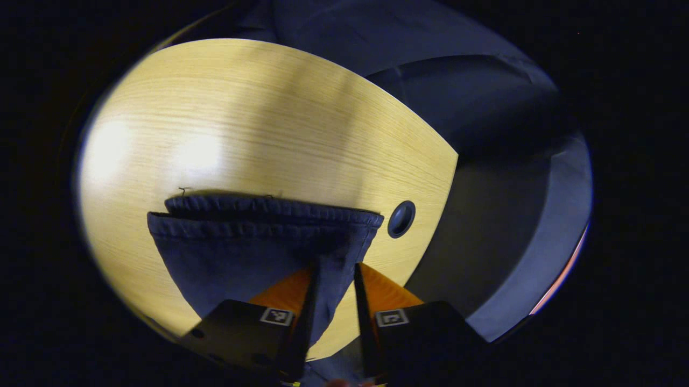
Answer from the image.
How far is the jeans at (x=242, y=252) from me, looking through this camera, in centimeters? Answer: 10.1
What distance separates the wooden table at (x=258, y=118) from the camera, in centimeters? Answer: 9.5
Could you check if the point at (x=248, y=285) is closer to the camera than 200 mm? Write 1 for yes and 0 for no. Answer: 1
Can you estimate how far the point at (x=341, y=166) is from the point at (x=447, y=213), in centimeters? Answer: 26.0
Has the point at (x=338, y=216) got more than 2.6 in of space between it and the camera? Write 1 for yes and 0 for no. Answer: 1
